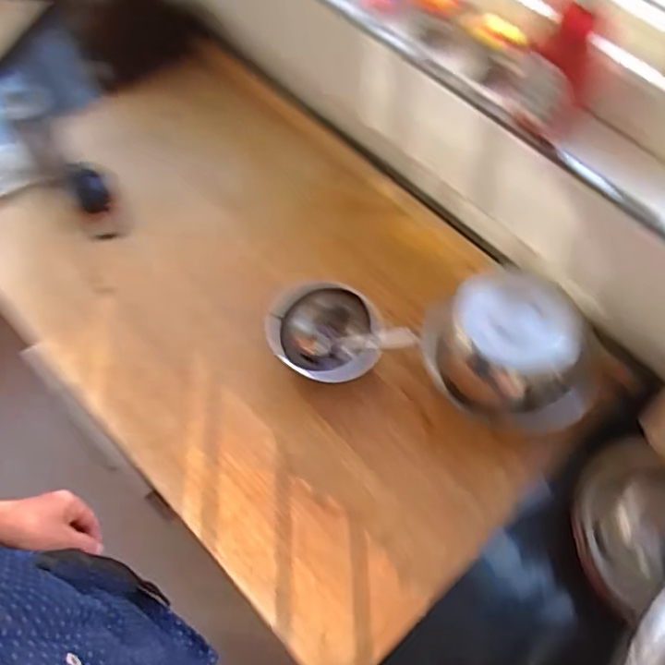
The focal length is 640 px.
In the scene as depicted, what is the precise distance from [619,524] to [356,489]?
0.294 meters

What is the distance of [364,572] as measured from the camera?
0.705 metres

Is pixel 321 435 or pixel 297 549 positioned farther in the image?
pixel 321 435

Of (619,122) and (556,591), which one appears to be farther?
(556,591)

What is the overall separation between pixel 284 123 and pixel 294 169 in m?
0.082

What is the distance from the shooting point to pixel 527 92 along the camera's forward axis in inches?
25.67

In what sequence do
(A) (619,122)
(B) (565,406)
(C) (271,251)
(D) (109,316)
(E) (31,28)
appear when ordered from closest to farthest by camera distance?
1. (A) (619,122)
2. (B) (565,406)
3. (D) (109,316)
4. (C) (271,251)
5. (E) (31,28)

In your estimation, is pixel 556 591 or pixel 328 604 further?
pixel 556 591

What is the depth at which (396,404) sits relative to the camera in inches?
31.40

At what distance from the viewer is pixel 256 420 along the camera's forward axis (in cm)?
78.5

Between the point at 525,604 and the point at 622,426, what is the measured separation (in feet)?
0.997

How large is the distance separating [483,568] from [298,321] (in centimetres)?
47.3

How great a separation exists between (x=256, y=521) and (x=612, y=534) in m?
0.396

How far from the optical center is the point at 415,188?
0.882 m

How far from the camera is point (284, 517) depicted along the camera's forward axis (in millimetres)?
726

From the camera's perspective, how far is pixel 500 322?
696mm

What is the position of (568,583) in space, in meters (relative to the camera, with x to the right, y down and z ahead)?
(0.333, 0.354, 0.906)

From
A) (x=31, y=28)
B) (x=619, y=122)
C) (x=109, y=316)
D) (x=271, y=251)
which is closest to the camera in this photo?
(x=619, y=122)

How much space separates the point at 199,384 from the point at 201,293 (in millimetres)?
136

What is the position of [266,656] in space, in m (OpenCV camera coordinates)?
(-0.126, 0.616, 1.223)

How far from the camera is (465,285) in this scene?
28.93 inches

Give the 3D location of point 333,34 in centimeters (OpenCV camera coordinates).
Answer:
(0.2, -35.0, 75.6)

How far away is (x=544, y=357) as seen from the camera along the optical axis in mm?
677
